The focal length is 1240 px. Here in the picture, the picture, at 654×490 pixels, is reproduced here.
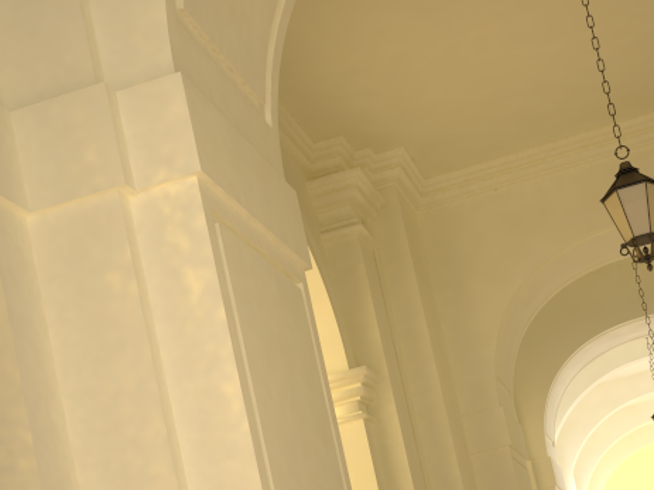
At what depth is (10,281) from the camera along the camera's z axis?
5000 mm

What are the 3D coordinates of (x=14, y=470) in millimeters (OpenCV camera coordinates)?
(-1167, 839, 4707)

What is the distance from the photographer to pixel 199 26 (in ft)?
19.3

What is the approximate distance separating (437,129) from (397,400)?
2.76 m

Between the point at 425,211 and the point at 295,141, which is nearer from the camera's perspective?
the point at 295,141

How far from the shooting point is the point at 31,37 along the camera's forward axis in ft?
18.2

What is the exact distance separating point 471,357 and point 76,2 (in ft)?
28.2

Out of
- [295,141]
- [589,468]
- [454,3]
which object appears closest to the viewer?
[454,3]

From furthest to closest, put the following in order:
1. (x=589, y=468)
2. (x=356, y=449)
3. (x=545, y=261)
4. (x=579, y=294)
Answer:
(x=589, y=468) > (x=579, y=294) > (x=545, y=261) > (x=356, y=449)

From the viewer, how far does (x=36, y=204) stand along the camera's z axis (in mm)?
5288

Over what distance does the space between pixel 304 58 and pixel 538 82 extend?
98.5 inches

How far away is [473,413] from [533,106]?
319 centimetres

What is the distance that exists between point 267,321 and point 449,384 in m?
7.70

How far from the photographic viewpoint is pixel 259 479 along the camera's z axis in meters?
4.85

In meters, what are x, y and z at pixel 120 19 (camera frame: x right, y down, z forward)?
(-0.83, -0.89, 5.56)

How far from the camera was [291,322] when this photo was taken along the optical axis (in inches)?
236

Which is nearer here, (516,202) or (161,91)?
(161,91)

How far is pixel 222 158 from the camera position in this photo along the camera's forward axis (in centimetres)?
558

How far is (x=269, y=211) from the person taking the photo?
607 cm

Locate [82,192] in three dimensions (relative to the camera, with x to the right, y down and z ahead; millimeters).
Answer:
(-961, -185, 5241)

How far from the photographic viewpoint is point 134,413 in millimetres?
4962

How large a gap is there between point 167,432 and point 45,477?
1.61 feet

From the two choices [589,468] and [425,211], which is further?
[589,468]
